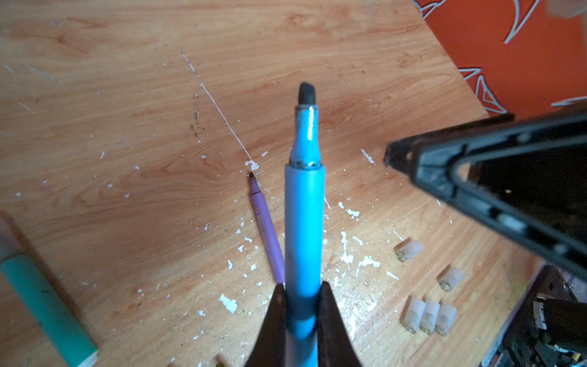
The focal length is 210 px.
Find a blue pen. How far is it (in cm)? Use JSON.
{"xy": [304, 170], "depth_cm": 7.0}
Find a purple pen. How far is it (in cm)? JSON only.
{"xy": [257, 198], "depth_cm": 23.2}
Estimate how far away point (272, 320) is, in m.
0.07
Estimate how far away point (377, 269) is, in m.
0.26
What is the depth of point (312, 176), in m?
0.07
